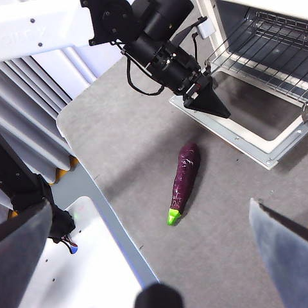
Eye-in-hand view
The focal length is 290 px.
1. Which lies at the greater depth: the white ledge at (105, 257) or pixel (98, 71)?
pixel (98, 71)
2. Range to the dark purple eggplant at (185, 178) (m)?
0.548m
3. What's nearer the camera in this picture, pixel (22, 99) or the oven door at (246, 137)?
the oven door at (246, 137)
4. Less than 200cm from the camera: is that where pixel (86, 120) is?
yes
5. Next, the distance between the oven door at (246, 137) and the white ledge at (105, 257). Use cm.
35.1cm
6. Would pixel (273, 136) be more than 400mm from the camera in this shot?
yes
